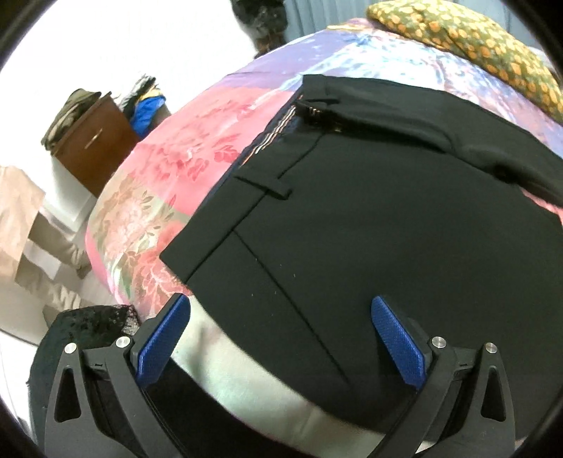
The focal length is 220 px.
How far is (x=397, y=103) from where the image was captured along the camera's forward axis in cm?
19.7

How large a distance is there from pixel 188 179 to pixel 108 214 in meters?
0.135

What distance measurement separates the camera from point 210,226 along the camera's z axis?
0.507 feet

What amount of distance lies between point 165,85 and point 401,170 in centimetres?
175.5

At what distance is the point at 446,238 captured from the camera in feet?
0.347

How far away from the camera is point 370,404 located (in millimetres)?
75

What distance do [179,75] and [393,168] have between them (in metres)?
1.813

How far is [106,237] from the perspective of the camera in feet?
0.638

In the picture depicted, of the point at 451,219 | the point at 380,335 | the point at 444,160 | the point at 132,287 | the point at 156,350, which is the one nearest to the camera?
the point at 156,350

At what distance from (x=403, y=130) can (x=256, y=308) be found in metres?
0.191

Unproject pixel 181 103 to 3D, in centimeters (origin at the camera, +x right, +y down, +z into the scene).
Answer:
(-78.3, -103.8, 139.1)

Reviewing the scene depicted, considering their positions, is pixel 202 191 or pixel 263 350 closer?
pixel 263 350

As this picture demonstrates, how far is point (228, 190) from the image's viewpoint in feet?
0.551

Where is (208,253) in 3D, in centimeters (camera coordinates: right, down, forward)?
(-4.8, 1.5, 14.4)

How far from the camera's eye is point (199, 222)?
0.159m

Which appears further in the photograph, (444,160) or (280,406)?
(444,160)

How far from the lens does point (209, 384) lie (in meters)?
0.110
